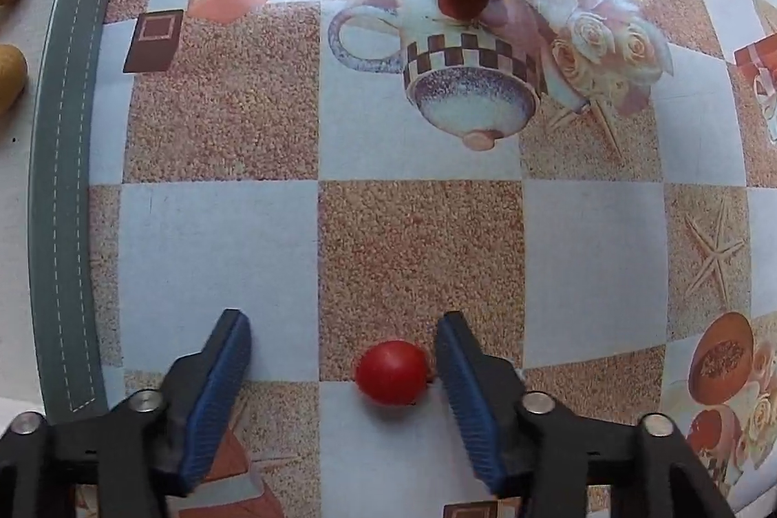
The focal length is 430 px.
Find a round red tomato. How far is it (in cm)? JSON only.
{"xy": [391, 371], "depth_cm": 11.0}
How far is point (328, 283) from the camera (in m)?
0.13
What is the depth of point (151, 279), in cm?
12.6
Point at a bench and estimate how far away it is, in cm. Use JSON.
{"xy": [407, 236], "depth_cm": 12.8}
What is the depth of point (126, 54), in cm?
13.4
